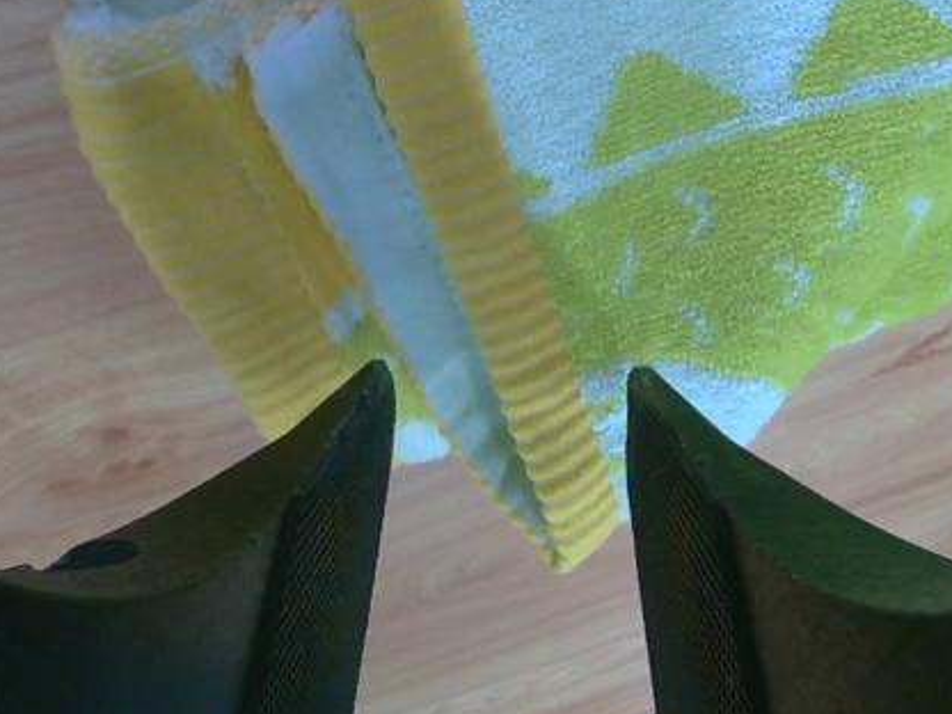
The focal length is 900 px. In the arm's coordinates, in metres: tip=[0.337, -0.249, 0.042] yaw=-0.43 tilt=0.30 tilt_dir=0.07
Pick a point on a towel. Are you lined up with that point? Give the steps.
Towel: pixel (744, 37)
Where the gripper would land: (507, 390)
Gap right in the image ≈ 0.038 m
Gap up in the image ≈ 0.055 m
Image right, in the arm's axes = (cos(yaw), sin(yaw)) = (cos(-0.43), sin(-0.43)) = (0.909, -0.417)
Image up, in the arm's axes = (-sin(yaw), cos(yaw)) = (0.417, 0.909)
Move = gap right × image right + gap up × image up = 0.038 × (0.909, -0.417) + 0.055 × (0.417, 0.909) = (0.057, 0.034) m
New position = tip + move = (0.337, -0.249) + (0.057, 0.034) = (0.394, -0.215) m
Length of the move = √(0.057² + 0.034²) = 0.066 m
Lined up (within 0.02 m)? 0.066 ≥ 0.02, so no
